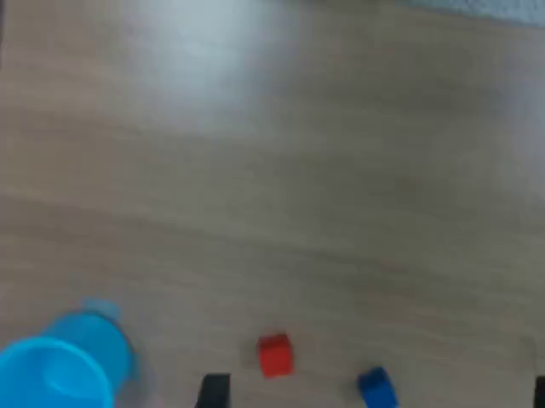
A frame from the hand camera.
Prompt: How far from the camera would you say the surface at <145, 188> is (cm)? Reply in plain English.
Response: The range from the camera to the surface at <145, 188> is 44.3 cm.

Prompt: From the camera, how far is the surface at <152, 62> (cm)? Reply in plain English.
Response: The distance between the lens and the surface at <152, 62> is 42.4 cm.

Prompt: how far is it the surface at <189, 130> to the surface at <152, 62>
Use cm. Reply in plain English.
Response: The surface at <152, 62> lies at a distance from the surface at <189, 130> of about 6.1 cm.

